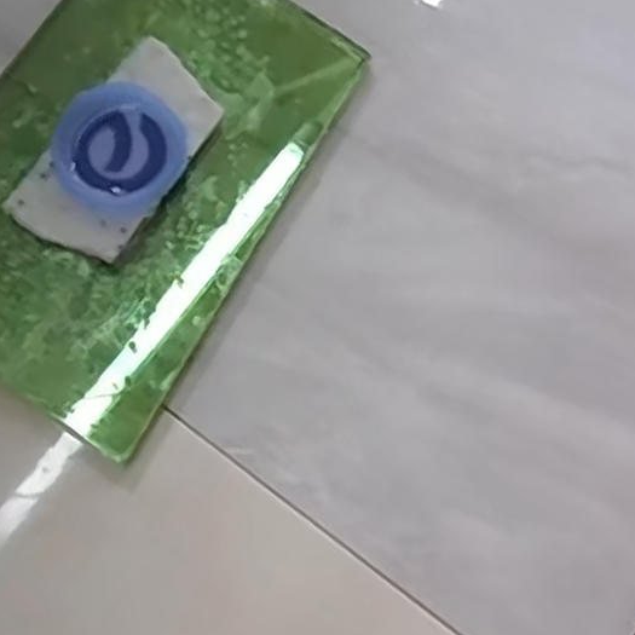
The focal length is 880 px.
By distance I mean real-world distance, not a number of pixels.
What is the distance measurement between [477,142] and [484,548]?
0.277 ft

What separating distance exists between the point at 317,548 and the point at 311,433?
0.02 m

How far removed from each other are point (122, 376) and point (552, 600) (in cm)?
9.2

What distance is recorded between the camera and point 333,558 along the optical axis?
172 millimetres

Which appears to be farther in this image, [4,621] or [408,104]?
[408,104]

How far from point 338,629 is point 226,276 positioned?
2.76 inches

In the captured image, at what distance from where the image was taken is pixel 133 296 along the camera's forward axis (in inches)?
6.85

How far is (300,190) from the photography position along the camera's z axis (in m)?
0.19

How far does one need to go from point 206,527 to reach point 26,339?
5.1cm

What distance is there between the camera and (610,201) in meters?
0.19

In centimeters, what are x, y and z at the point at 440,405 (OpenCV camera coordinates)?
(2.4, 1.7, 18.1)

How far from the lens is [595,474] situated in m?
0.18

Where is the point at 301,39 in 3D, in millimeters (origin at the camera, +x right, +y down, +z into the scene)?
(-3, -61, 190)

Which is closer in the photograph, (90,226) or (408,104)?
(90,226)

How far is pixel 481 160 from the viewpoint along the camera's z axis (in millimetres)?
193

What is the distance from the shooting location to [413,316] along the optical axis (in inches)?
7.24

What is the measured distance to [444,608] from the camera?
0.17 m

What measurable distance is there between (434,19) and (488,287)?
62 millimetres

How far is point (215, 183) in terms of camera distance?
180 mm

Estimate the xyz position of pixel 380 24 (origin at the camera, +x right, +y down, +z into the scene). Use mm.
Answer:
(14, -66, 196)
